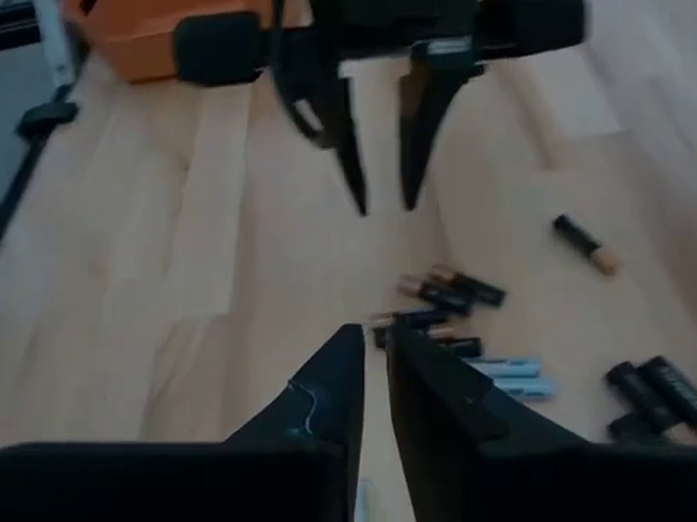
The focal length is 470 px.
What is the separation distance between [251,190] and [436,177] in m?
0.133

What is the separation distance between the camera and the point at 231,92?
42.7 cm

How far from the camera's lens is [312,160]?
0.357 meters

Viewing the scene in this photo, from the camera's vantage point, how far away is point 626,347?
24.5 cm

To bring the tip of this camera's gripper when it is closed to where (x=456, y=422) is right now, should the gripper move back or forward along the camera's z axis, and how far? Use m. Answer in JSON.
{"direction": "back", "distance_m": 0.044}

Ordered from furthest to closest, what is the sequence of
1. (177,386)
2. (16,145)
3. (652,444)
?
1. (16,145)
2. (177,386)
3. (652,444)

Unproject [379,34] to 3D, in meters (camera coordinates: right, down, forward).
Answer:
(0.014, -0.104, 0.217)

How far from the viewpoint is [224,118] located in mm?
405

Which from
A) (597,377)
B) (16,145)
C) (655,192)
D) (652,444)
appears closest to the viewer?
(652,444)

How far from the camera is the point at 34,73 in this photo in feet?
1.670

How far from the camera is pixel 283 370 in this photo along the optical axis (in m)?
0.263

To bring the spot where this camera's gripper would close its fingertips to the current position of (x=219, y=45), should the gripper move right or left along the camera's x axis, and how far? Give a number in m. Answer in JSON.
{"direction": "left", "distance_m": 0.060}

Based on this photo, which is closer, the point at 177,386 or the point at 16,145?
the point at 177,386

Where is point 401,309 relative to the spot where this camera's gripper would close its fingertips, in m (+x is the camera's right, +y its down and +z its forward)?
(0.025, 0.009, 0.165)

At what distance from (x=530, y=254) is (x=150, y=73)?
0.383 meters

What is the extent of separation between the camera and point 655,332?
247 mm

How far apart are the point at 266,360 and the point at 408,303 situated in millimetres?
88

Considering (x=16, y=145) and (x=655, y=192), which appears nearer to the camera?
(x=655, y=192)

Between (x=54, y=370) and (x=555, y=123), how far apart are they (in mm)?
372

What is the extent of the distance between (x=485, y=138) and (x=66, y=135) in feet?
1.227

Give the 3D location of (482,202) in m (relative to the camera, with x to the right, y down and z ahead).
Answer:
(0.086, -0.038, 0.311)

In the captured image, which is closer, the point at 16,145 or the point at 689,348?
the point at 689,348

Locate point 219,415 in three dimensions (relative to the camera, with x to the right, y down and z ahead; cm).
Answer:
(-7.0, 8.4, 25.3)

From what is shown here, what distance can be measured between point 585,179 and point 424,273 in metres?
0.124

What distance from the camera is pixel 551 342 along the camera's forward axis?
25.1 cm

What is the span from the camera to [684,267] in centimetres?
26.5

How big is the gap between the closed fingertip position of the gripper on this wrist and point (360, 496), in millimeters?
143
